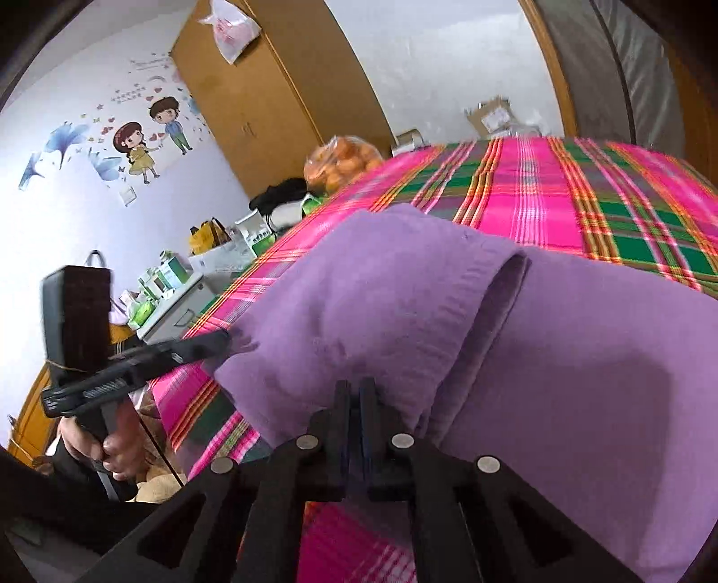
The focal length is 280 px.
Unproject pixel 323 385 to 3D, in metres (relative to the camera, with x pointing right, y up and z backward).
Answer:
(-0.018, -0.038, -0.147)

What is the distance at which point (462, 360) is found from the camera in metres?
0.126

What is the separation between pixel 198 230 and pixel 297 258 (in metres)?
1.208

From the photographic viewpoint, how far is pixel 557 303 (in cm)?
12.3

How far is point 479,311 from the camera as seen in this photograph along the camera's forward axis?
14.0 centimetres

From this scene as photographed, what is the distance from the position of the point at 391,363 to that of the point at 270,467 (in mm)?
83

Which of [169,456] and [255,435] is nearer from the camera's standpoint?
[255,435]

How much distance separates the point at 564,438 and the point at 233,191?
189.5 centimetres

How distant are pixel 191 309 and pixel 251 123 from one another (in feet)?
3.182

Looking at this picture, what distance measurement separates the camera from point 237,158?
4.433ft

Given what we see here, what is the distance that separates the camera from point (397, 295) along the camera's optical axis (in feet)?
0.546

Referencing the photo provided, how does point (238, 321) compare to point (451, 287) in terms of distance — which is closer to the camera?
point (451, 287)

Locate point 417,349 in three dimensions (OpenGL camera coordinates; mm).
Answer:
(31, -17, -135)

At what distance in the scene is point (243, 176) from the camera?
1.462 meters

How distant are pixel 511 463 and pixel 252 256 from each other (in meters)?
0.906

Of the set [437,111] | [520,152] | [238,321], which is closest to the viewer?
[238,321]

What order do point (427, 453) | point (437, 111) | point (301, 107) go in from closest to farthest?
1. point (427, 453)
2. point (301, 107)
3. point (437, 111)

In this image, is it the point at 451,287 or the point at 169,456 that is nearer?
the point at 451,287

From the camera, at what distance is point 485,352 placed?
12.4 cm

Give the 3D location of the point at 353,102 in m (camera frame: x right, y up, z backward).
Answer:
(-0.014, 1.065, -1.075)

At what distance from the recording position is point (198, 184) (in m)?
1.344

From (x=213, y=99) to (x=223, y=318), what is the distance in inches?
62.00

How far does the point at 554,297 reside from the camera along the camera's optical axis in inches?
4.94
